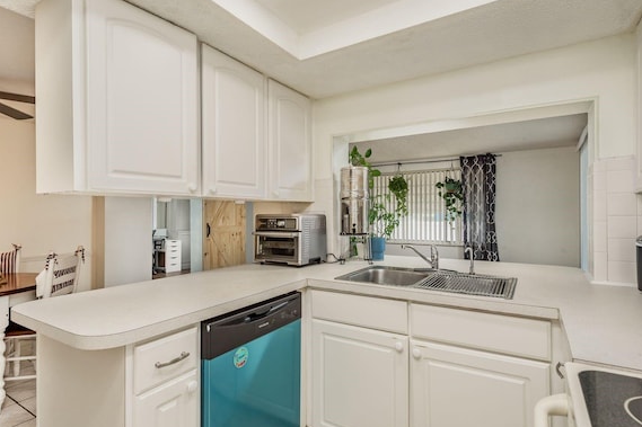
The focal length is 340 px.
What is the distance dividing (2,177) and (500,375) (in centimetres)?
450

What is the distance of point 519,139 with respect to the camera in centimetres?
461

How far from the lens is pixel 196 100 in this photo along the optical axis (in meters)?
1.73

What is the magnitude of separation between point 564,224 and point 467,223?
53.0 inches

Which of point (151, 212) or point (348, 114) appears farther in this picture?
point (348, 114)

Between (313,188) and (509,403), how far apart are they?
175 cm

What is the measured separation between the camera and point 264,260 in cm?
234

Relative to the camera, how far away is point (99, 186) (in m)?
1.35

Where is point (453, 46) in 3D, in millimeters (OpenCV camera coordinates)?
(683, -865, 1777)

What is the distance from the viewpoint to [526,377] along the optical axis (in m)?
1.33

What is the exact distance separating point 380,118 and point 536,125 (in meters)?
2.54

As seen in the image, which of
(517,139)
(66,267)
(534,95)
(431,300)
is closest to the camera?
(431,300)

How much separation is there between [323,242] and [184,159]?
112 centimetres

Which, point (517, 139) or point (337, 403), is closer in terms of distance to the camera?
point (337, 403)

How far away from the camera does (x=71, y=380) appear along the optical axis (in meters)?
1.20

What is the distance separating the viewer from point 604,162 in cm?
169

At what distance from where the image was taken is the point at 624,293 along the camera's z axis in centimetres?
150

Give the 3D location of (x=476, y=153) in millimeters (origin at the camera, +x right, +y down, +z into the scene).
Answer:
(2543, -977, 5600)

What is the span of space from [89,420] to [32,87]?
2.97 m

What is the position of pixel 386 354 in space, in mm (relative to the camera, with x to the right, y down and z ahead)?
(310, 667, 1626)

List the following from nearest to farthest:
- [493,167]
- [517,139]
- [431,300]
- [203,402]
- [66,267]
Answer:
[203,402], [431,300], [66,267], [517,139], [493,167]

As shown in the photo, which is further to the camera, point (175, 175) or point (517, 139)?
point (517, 139)

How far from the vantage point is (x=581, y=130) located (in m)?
4.07
